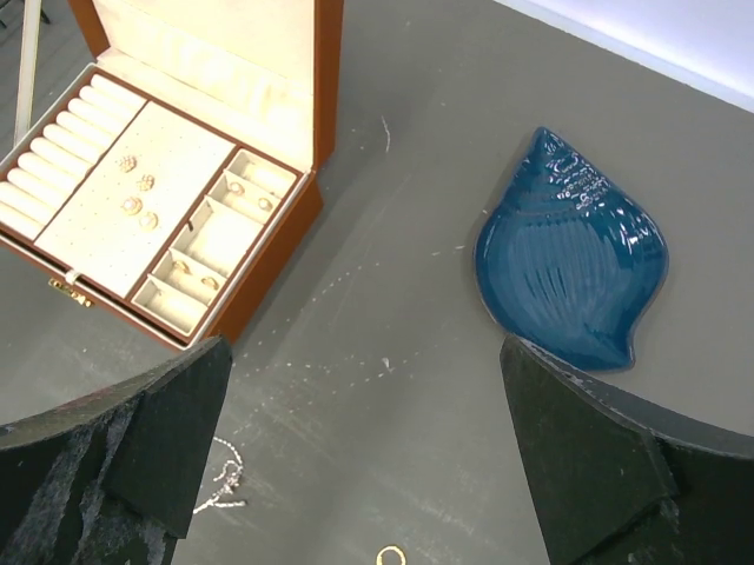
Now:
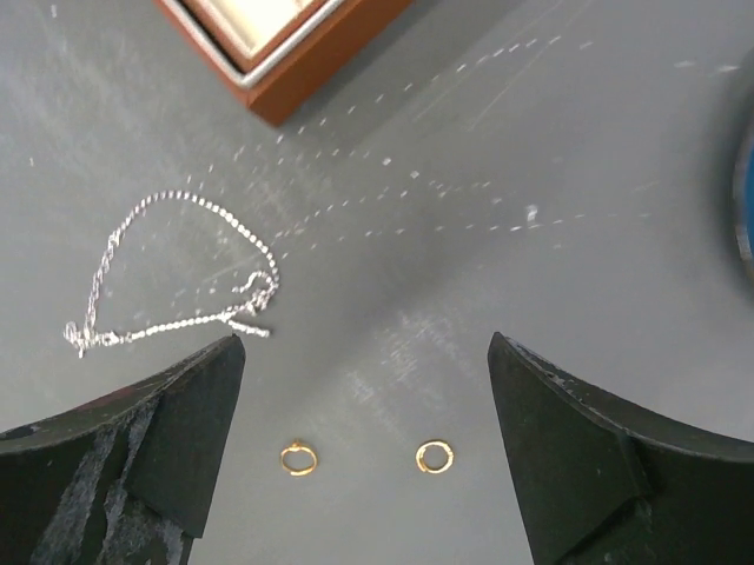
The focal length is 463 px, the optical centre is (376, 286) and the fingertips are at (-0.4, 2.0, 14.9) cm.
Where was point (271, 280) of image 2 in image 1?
[237, 464]
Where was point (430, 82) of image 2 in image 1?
[300, 313]
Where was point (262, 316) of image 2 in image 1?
[237, 492]
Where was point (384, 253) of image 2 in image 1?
[305, 420]
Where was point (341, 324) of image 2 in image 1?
[291, 479]
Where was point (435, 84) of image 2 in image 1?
[303, 312]
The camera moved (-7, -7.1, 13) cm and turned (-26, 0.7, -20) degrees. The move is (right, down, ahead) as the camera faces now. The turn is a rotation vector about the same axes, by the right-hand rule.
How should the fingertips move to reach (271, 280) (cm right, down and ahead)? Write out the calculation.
Match in image 1: (237, 464)
Lens distortion: small
With the camera's turn undone = (237, 464) rotated by (26, -0.7, 20) degrees = (222, 194)
Disparity in y = 194 - 280 = -86 px
Pixels from centre = 194 - 286 = -92 px
Depth = (focal length × move down - pixels from centre × move ahead) / disparity = (463 × (-7.1) - (-92) × 13) / (-86) = (-3287.3 - (-1196)) / (-86) = -2091.3 / (-86) = 24.3 cm
Right of the camera = (x - centre x) × depth / focal length = (271 - 376) × 24.3 / 463 = -5.5 cm
Down from the camera = (y - centre y) × depth / focal length = (280 - 286) × 24.3 / 463 = -0.3 cm
Offset = (right, down, depth) - fingertips = (-5.5, -0.3, 24.3) - (-0.4, 2.0, 14.9) = (-5.1, -2.3, 9.4) cm
If I closed now, would that point be between the fingertips? no
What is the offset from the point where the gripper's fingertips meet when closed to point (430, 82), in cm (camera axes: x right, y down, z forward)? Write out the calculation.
Match in image 1: (300, 313)
Lens distortion: small
With the camera's turn undone = (300, 313) rotated by (26, -0.7, 20) degrees = (321, 64)
Disparity in x = 321 - 430 = -109 px
Pixels from centre = 321 - 376 = -55 px
Depth = (focal length × move right - pixels from centre × move ahead) / disparity = (463 × (-7) - (-55) × 13) / (-109) = (-3241 - (-715)) / (-109) = -2526 / (-109) = 23.2 cm
Right of the camera = (x - centre x) × depth / focal length = (430 - 376) × 23.2 / 463 = 2.7 cm
Down from the camera = (y - centre y) × depth / focal length = (82 - 286) × 23.2 / 463 = -10.2 cm
Offset = (right, down, depth) - fingertips = (2.7, -10.2, 23.2) - (-0.4, 2.0, 14.9) = (3.1, -12.2, 8.3) cm
If I closed now, would that point be between the fingertips? no
